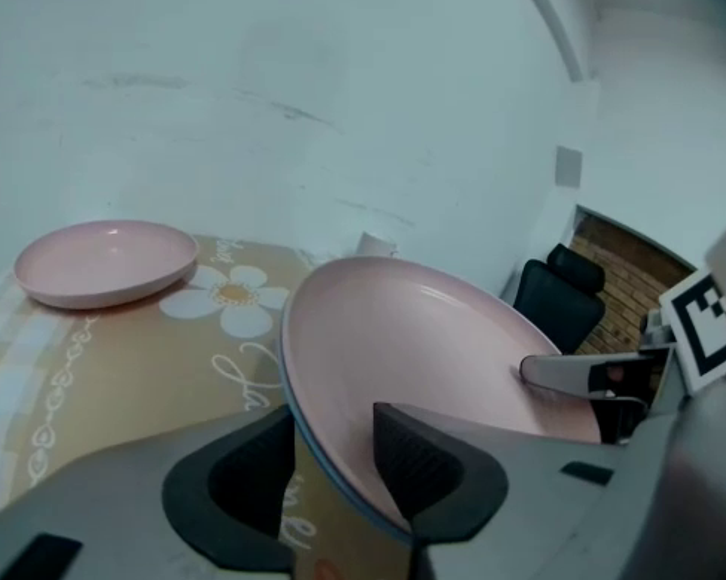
camera depth of the white wall at (298, 98) = 35.6 cm
distance from camera to the spot at (435, 225) = 72.3 cm
depth at the spot at (201, 143) = 30.8 cm
measured depth of the spot at (470, 316) = 20.7 cm
camera range to the spot at (406, 351) = 16.0 cm
